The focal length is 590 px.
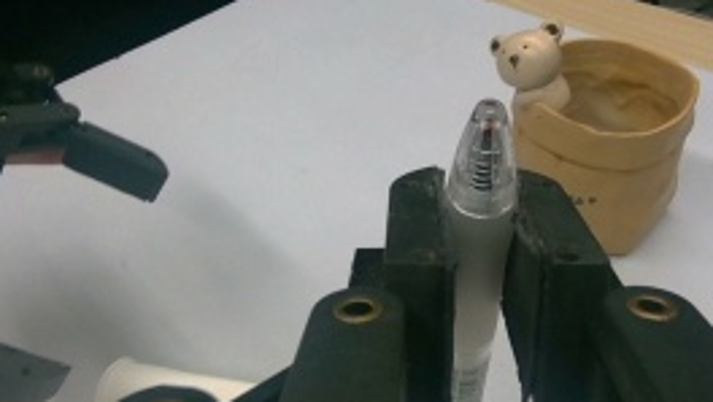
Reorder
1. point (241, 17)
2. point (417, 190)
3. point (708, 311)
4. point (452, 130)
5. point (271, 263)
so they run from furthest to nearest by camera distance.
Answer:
point (241, 17) > point (452, 130) > point (271, 263) > point (708, 311) > point (417, 190)

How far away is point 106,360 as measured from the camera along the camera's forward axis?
0.292 metres

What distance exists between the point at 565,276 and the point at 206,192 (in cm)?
31.8

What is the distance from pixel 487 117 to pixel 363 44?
39.7cm

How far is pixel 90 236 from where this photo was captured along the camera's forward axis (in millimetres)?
360

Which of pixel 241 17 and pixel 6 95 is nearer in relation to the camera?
pixel 6 95

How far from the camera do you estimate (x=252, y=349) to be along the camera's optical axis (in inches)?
10.96

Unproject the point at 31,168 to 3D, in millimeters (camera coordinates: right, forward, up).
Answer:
(-220, 424, 23)

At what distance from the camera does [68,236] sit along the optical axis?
1.194ft

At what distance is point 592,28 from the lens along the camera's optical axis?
460 mm

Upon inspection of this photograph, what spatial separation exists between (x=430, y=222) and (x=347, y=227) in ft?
0.776

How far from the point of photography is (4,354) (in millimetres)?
193

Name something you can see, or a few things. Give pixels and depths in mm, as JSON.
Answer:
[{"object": "pen", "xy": [473, 252], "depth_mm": 91}]

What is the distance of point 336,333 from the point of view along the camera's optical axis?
0.068 m

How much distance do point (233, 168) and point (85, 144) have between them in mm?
125

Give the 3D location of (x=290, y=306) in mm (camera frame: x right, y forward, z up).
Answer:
(-31, 292, -51)

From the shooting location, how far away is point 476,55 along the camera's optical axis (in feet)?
1.392

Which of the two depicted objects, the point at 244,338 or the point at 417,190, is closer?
the point at 417,190
